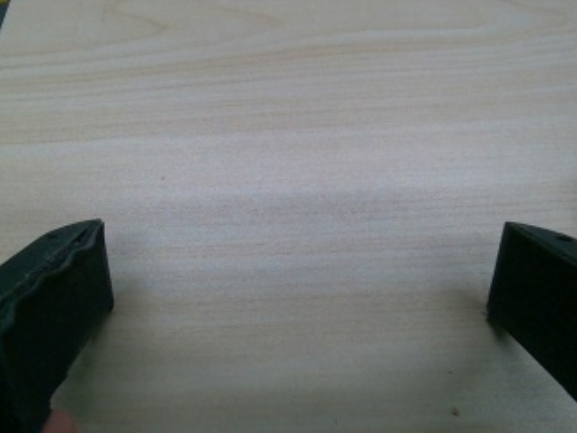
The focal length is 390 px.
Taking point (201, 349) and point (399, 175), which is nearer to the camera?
point (201, 349)

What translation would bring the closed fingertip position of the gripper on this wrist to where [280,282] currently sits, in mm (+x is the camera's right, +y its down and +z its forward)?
(-5, 9, -16)

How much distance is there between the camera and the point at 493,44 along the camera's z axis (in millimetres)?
140

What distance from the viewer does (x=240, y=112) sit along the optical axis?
12.1 cm

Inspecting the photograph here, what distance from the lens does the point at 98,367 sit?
0.284 ft

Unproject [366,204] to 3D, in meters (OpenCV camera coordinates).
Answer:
(0.021, -0.003, 0.109)

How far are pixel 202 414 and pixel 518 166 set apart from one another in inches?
4.25

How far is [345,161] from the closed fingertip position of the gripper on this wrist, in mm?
27

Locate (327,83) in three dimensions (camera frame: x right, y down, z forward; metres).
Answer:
(0.012, -0.043, 0.129)

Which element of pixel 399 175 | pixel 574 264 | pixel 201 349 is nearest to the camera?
pixel 574 264

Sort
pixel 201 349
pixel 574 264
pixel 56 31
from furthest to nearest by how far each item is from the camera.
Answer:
pixel 56 31 → pixel 201 349 → pixel 574 264

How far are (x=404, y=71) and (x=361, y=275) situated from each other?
0.07 m

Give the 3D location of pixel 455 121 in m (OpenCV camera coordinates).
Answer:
(0.051, -0.029, 0.124)

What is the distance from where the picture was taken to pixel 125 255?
0.10 meters

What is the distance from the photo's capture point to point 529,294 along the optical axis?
77mm

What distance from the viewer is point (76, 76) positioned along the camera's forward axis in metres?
0.12

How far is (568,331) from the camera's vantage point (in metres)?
0.07

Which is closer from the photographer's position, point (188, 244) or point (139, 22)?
point (188, 244)

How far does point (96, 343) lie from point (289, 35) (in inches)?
4.54

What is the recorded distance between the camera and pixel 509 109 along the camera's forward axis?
0.417ft

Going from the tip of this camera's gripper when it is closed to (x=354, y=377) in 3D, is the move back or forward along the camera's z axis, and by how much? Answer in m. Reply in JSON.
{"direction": "back", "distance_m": 0.025}

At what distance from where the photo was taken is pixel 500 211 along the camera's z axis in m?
0.11

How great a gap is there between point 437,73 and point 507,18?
0.04 metres

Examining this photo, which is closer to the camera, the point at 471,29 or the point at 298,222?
the point at 298,222

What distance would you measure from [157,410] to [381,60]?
12.4 centimetres

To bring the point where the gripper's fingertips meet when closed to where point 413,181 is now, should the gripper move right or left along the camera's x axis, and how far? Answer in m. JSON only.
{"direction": "right", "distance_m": 0.033}
